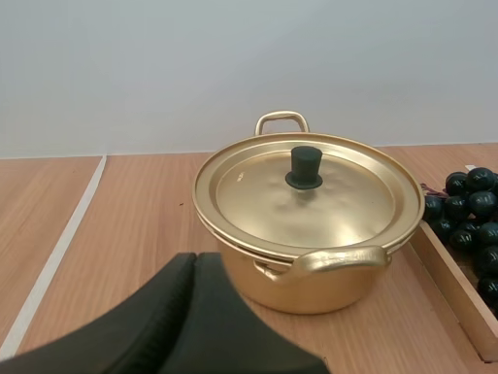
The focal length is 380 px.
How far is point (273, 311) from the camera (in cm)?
28.2
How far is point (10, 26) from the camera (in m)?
0.41
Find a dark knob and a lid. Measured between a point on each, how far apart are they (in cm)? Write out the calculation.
Dark knob: at (304, 178), depth ≈ 27.9 cm
Lid: at (284, 195), depth ≈ 27.5 cm
Gap across the image ≈ 2.0 cm
Depth gap = 27.9 - 27.5 = 0.4 cm
Distance = √(gap across the image² + depth gap²) = √(2.0² + 0.4²) = 2.0 cm
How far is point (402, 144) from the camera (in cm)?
51.2
